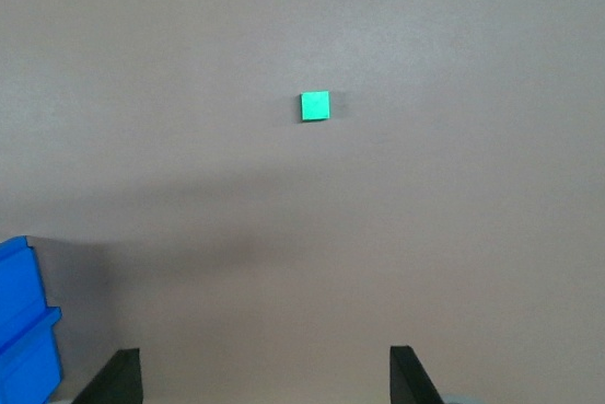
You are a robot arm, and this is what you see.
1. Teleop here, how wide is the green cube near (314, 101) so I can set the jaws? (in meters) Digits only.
0.037
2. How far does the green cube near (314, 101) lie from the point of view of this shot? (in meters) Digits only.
0.547
